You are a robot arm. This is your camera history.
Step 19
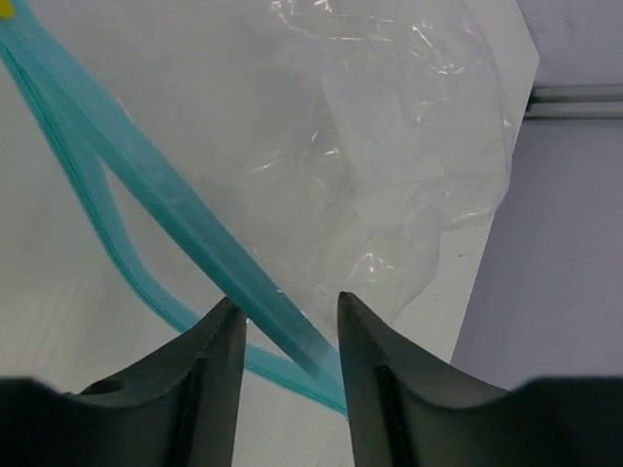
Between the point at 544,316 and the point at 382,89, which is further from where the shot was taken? The point at 544,316
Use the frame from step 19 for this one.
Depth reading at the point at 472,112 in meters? Approximately 0.347 metres
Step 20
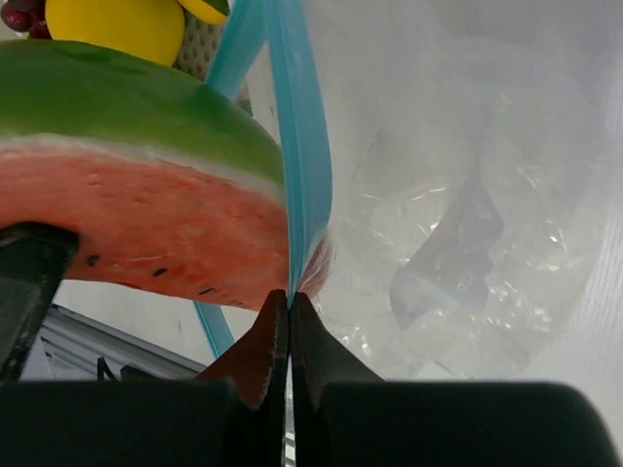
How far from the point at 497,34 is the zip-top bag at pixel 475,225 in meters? Approximately 0.108 metres
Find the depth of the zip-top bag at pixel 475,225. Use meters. Approximately 0.280 metres
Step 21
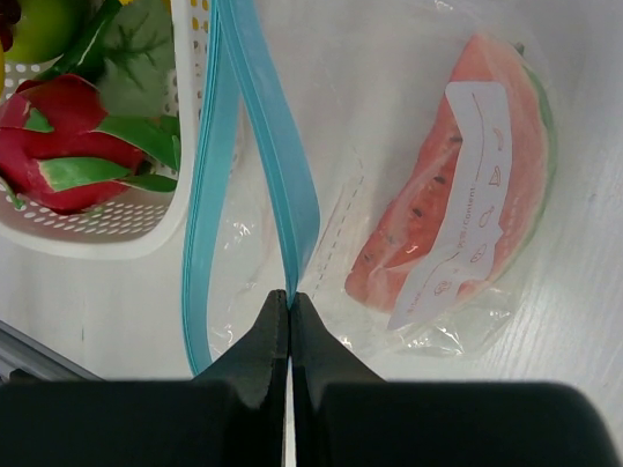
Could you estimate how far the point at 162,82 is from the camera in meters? Approximately 0.277 metres
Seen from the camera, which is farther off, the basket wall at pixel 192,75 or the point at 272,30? The point at 272,30
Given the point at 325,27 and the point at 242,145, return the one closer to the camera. The point at 325,27
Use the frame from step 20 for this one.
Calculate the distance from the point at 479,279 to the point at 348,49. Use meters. Approximately 0.169 metres
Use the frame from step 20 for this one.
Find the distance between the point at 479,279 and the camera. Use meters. Approximately 0.292 metres
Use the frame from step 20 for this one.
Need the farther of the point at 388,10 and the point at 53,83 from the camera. The point at 388,10
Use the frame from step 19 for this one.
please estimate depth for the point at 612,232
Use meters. Approximately 0.448 metres
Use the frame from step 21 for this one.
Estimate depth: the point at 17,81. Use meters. Approximately 0.361 metres
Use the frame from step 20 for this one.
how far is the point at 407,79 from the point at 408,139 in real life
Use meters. Approximately 0.036 metres
